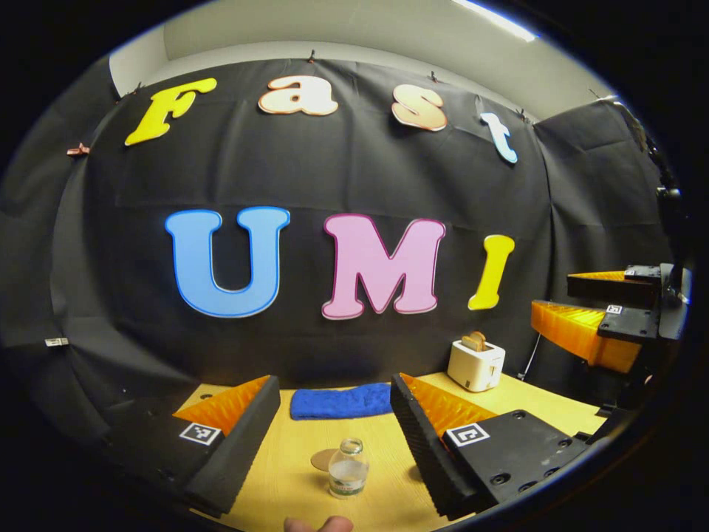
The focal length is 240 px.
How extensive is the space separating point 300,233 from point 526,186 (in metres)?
0.924

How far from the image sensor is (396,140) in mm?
610

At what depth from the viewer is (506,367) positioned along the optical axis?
2.758ft

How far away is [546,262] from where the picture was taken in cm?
81.5

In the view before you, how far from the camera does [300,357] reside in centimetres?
61.9

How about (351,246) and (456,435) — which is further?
(351,246)

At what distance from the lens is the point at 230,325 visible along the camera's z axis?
55.6cm

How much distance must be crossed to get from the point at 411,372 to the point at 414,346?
0.135 metres

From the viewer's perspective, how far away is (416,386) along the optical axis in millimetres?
123

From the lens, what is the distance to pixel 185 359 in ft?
1.763

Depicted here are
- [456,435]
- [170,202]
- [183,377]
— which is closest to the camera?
[456,435]

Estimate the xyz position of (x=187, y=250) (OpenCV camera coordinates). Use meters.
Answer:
(-0.412, -0.047, 0.487)

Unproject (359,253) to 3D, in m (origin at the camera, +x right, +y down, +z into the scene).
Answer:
(0.012, -0.035, 0.609)

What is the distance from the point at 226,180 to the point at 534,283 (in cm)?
118.7

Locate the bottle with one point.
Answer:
[347,468]

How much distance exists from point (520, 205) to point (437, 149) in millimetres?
432

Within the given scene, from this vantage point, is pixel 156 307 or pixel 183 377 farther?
pixel 183 377

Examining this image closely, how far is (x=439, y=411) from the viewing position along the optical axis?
0.302 ft
